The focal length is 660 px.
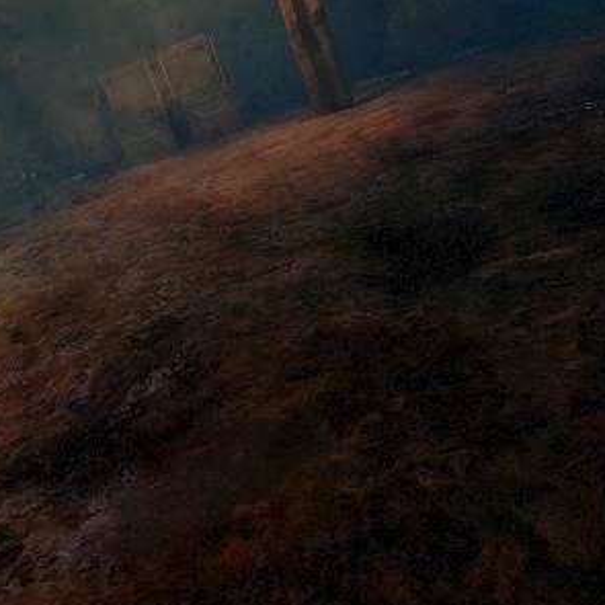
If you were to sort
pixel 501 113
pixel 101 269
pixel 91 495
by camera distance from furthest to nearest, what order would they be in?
1. pixel 501 113
2. pixel 101 269
3. pixel 91 495

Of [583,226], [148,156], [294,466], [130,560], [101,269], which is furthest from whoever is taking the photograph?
[148,156]

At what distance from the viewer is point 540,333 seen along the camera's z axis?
6.75ft

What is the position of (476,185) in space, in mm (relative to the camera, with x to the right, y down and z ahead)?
(883, -626, 3501)

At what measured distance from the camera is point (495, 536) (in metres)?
1.40

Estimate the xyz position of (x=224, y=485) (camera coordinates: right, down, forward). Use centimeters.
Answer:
(-22, 48, 182)

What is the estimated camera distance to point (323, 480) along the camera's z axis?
67.1 inches

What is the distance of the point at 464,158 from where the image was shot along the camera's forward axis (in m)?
4.01

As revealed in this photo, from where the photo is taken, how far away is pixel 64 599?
5.01 feet

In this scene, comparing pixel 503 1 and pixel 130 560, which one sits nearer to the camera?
pixel 130 560

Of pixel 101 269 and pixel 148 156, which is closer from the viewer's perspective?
pixel 101 269

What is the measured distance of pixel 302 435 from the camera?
6.46 ft

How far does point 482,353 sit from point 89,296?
2.77 meters

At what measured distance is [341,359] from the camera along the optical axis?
2.30 meters

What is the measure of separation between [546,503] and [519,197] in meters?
2.02

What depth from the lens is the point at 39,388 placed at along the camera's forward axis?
9.46 ft

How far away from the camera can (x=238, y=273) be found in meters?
3.45

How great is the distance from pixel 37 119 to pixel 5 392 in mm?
12517

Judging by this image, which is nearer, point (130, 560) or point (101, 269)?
point (130, 560)

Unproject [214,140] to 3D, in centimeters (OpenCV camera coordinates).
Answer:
(-155, -281, 1094)

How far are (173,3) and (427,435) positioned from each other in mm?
14199

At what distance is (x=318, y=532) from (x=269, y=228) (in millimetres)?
2969

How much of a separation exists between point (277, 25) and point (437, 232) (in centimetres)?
1200
